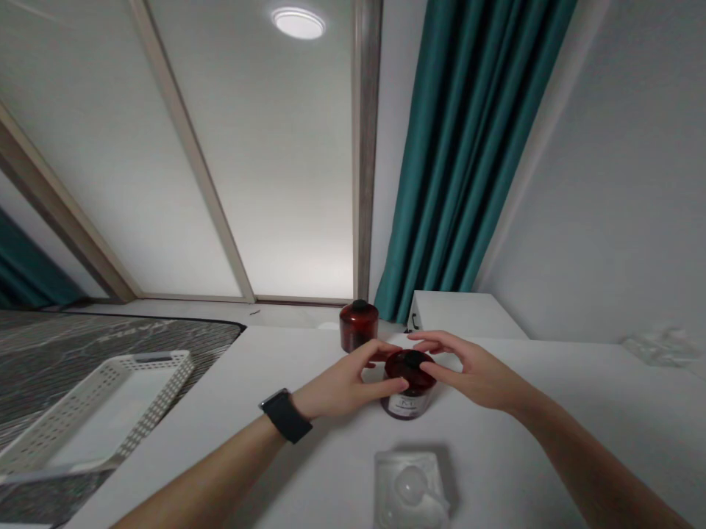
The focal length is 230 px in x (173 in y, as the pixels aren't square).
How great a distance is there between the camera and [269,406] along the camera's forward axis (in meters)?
0.249

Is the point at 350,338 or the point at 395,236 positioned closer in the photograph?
the point at 350,338

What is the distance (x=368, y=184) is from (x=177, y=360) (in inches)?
41.03

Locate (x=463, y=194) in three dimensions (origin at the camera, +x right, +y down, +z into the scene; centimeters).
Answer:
(44.8, -37.5, 90.1)

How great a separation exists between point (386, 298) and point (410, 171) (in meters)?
0.877

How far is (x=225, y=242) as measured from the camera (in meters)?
1.549

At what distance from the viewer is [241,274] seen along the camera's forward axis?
1.716 m

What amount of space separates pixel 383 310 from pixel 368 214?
0.783m

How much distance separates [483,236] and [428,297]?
1.515 ft

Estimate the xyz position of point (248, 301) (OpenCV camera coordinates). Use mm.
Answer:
(-838, 406, 1970)

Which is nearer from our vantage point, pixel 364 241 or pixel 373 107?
pixel 373 107

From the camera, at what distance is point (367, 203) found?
111.2cm

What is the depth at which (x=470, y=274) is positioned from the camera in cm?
113.5

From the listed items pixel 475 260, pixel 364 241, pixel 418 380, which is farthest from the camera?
pixel 364 241

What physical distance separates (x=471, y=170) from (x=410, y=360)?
930 millimetres

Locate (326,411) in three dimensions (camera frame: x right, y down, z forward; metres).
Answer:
(-0.028, 0.205, 0.242)

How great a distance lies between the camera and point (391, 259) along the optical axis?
1.160 metres

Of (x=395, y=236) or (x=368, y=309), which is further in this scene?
(x=395, y=236)

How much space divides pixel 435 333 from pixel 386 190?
0.959 m

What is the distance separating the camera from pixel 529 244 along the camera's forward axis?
999mm

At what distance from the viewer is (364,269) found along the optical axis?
1380mm

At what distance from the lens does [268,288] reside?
1.885 meters

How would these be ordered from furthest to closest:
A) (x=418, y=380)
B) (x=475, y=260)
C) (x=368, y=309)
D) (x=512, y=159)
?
(x=475, y=260)
(x=512, y=159)
(x=368, y=309)
(x=418, y=380)
